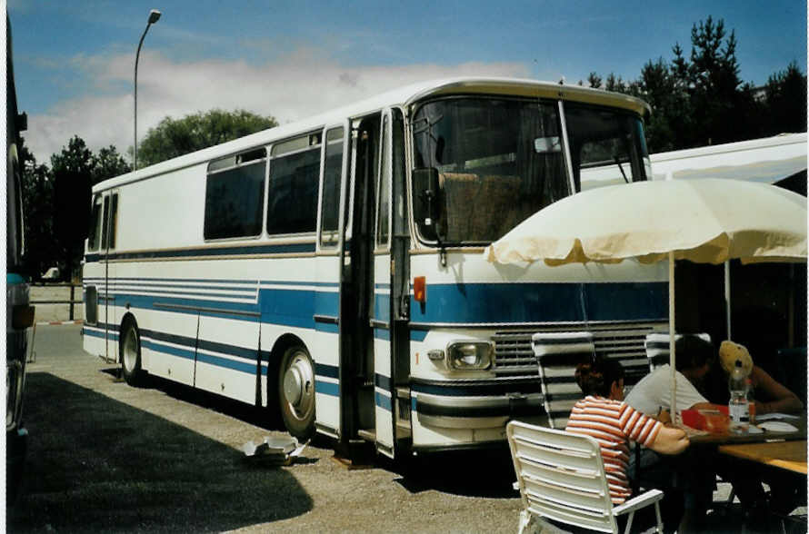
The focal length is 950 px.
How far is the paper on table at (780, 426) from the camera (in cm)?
548.0
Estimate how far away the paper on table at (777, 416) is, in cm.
581.6
